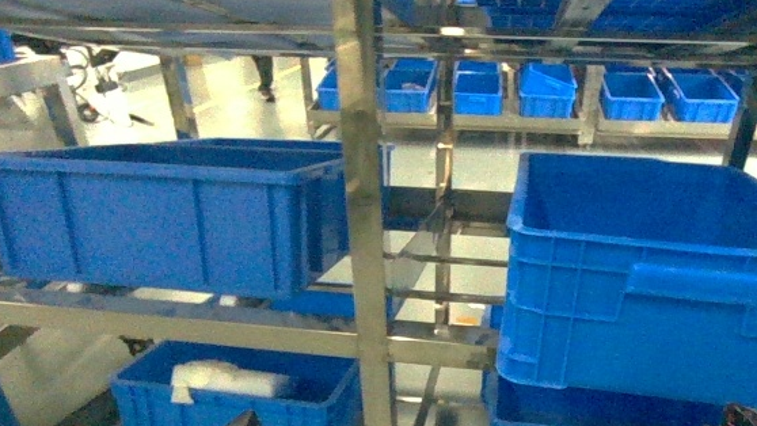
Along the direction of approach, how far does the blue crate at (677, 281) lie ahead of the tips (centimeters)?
33.4 centimeters forward.

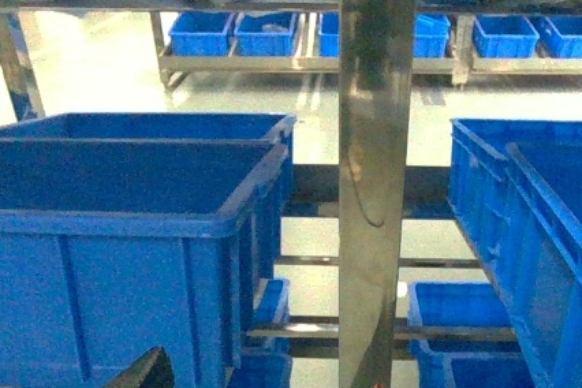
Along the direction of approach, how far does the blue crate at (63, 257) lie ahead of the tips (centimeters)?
29.5 centimeters forward.

